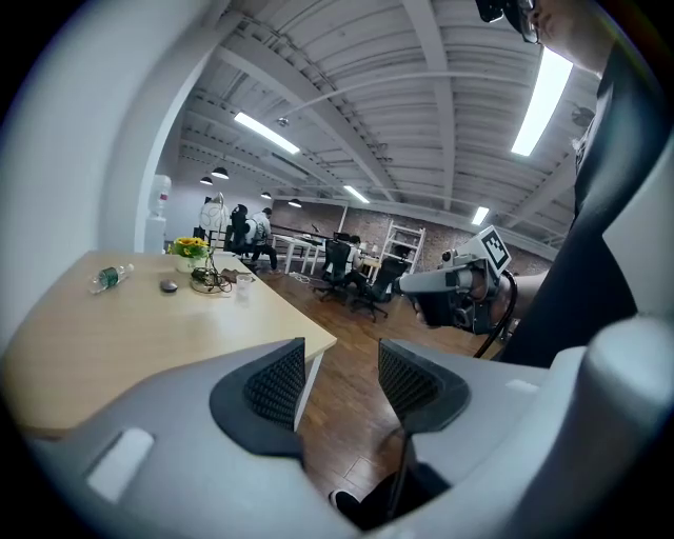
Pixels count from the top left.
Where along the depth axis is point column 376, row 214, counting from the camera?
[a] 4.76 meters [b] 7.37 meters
a
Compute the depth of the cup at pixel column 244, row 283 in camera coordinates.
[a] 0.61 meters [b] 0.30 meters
a
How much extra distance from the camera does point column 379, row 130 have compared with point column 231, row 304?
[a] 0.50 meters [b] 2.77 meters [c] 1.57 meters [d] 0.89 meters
c
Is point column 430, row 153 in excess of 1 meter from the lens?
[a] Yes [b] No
a
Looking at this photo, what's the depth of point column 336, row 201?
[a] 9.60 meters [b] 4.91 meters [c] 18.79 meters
b
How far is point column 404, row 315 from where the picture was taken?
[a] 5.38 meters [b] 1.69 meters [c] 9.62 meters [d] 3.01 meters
d
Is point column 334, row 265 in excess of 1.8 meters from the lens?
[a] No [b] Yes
b
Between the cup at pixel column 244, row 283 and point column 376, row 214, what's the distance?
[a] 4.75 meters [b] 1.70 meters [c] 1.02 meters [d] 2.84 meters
a
